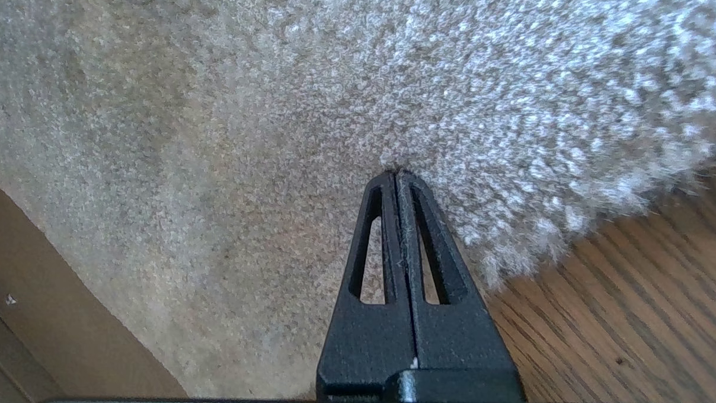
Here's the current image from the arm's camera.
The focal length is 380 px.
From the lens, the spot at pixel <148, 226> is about 21 cm away.
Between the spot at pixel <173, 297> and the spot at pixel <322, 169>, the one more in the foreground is the spot at pixel <322, 169>.
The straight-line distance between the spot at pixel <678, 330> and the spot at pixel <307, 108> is 12 cm.
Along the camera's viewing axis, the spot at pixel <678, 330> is 10 cm out.
